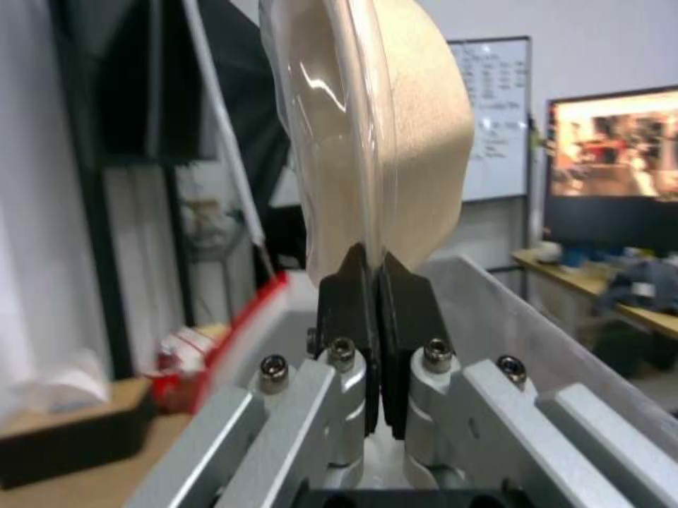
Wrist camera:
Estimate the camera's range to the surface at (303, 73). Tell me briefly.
Approximately 15.2cm.

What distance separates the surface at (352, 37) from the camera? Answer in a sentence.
It's about 11.7cm away.

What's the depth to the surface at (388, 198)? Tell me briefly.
12.9cm, roughly.

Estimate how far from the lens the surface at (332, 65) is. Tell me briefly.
Roughly 14.7cm from the viewpoint.

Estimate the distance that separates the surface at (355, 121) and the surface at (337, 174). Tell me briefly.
Roughly 3.6cm in a straight line.

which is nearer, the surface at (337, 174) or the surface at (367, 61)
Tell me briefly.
The surface at (367, 61), by the look of it.

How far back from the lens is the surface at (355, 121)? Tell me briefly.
11.9cm or so.

